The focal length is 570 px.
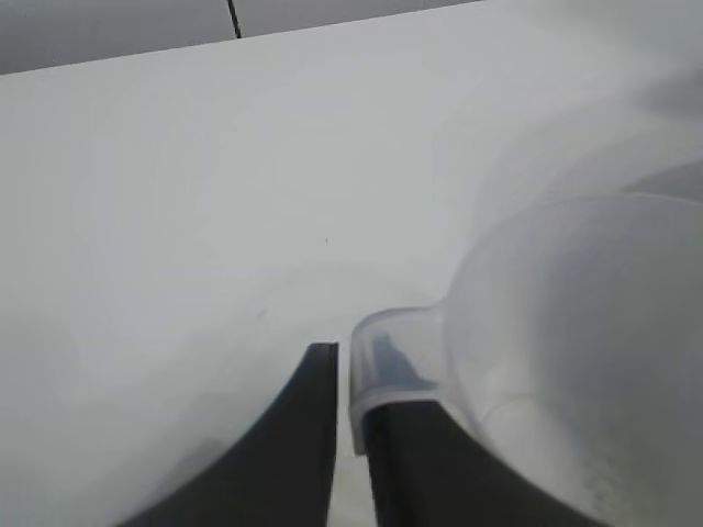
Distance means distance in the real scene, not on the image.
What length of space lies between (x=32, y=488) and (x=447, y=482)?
14.9 centimetres

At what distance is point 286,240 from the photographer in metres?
0.232

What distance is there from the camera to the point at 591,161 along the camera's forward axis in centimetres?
24.6

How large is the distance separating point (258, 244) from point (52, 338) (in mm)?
82

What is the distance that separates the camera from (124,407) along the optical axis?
18.4 cm

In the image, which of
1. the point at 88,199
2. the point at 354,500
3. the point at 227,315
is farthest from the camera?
the point at 88,199

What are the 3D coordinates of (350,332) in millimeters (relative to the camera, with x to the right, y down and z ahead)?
(-3, 29, 197)

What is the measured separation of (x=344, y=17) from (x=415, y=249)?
261mm

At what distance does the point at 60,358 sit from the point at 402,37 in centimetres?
25.5

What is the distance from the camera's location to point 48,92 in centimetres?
33.5

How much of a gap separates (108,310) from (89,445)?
0.180 feet

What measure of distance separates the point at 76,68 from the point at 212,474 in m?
0.349

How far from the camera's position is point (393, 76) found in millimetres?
313

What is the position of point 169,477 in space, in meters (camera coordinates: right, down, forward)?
(-0.055, 0.066, 0.166)

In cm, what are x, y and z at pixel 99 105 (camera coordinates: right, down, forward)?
(-14.5, -8.0, 32.0)

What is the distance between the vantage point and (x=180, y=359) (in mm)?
195

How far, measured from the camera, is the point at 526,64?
0.308 meters

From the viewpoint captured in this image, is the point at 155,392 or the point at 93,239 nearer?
the point at 155,392

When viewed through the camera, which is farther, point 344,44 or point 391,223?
point 344,44

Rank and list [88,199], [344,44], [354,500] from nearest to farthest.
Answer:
[354,500] < [88,199] < [344,44]

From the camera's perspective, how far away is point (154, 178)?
269mm

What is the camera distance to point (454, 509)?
63 millimetres

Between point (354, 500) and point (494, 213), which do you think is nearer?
point (354, 500)
